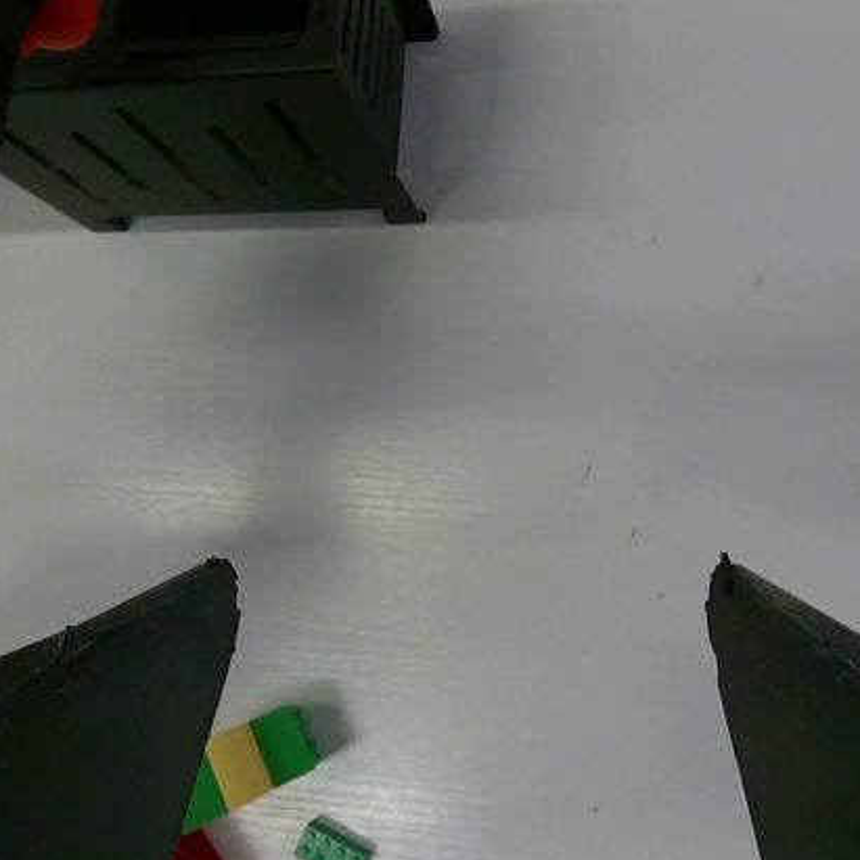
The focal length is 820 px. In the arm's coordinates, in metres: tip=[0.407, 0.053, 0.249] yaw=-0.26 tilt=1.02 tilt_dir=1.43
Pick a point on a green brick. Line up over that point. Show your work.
Green brick: at (333, 848)
Where the gripper would land: (585, 588)
Offset right in the picture ≈ -0.117 m
Offset up in the picture ≈ -0.120 m
Picture right, in the arm's axes = (cos(yaw), sin(yaw)) = (cos(-0.26), sin(-0.26)) = (0.966, -0.257)
Picture up, in the arm's axes = (-sin(yaw), cos(yaw)) = (0.257, 0.966)
Move = offset right × picture right + offset up × picture up = -0.117 × (0.966, -0.257) + (-0.120) × (0.257, 0.966) = (-0.144, -0.086) m
Target = tip + move = (0.407, 0.053) + (-0.144, -0.086) = (0.263, -0.033) m
Distance to move = √((-0.144)² + (-0.086)²) = 0.168 m
Lined up already (within 0.02 m)? 0.168 ≥ 0.02, so no
